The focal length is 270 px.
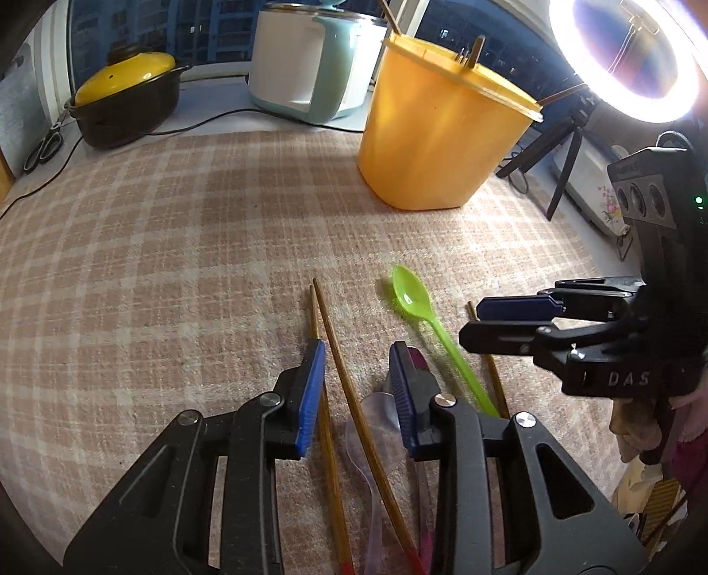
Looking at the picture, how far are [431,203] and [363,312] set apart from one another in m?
0.131

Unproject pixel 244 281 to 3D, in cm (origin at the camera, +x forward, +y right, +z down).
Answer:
(16.7, -7.2, 0.1)

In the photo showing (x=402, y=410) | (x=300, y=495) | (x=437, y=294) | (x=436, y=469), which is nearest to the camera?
(x=402, y=410)

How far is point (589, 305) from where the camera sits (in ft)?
0.426

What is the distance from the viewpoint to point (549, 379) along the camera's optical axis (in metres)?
0.187

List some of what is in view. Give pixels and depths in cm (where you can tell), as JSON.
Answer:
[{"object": "clear spoon", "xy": [376, 420]}, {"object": "yellow lid", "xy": [127, 77]}, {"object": "checked cloth", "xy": [177, 265], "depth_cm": 15.8}, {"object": "yellow utensil container", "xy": [442, 132], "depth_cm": 16.7}, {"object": "ring light", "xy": [632, 57]}, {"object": "tripod", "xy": [566, 172], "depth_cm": 29.3}]

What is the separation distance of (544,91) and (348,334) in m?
0.922

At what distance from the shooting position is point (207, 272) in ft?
0.533

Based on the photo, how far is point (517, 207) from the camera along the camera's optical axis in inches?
12.77

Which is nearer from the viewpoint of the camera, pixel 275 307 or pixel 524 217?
pixel 275 307

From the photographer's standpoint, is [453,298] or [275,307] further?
[453,298]

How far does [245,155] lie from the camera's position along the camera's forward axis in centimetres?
23.3

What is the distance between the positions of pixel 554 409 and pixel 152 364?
30.5 cm

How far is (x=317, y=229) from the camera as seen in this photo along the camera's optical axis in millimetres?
205

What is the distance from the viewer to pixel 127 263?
0.146 meters

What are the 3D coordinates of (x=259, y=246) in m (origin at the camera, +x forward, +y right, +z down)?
(0.184, -0.068, -0.024)

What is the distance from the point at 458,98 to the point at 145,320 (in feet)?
0.801

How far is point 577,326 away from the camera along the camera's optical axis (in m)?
0.231
